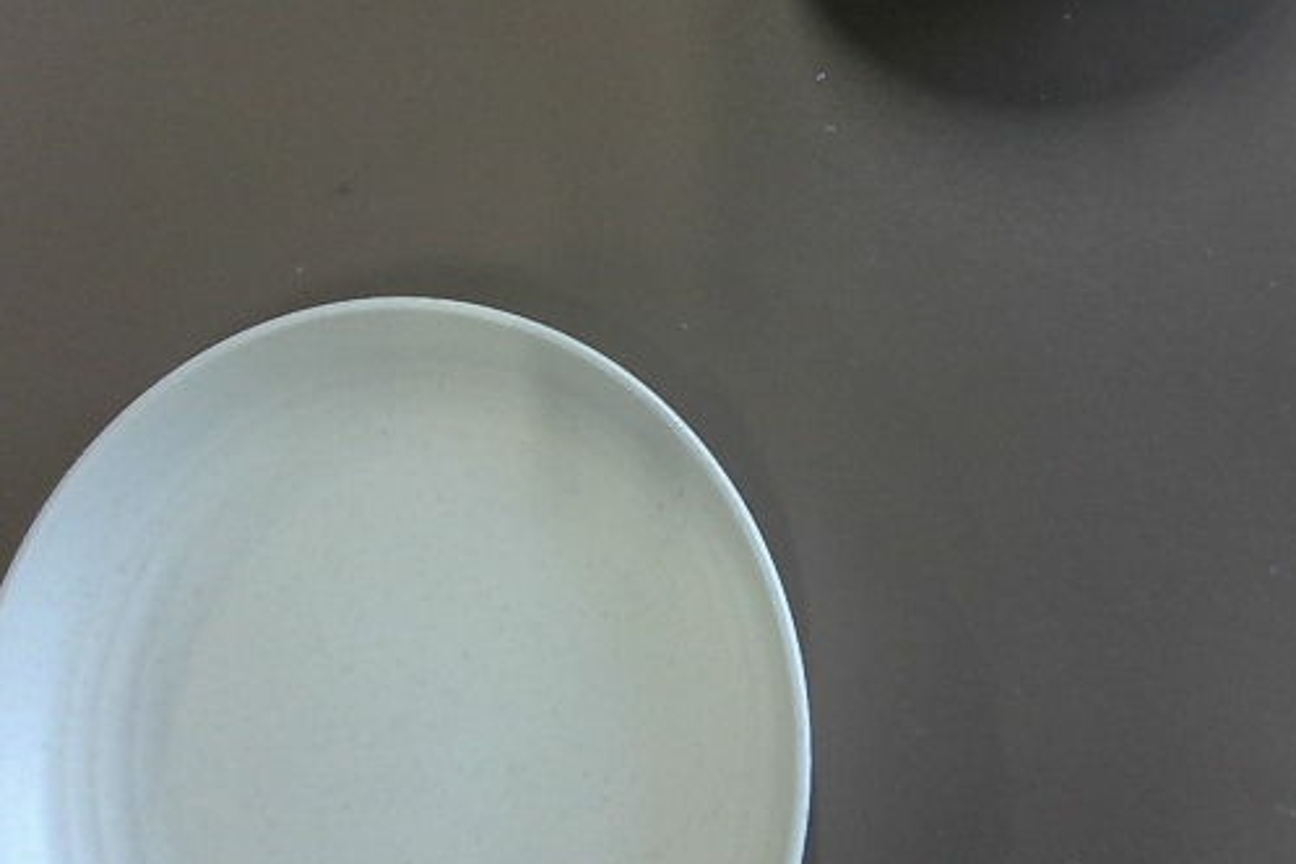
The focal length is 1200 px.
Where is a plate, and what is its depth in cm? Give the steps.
Position in the image: (394, 605)
Endpoints: (1, 595), (782, 595)
Size in the image = 782 − 1 = 781 px
Physical size ≈ 18.6 cm
Distance = focal length × physical size ÷ size in the image = 1200 × 18.6 ÷ 781 = 28.6 cm
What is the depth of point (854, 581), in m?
0.283
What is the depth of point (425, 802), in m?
0.284
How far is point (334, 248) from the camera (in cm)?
32.5
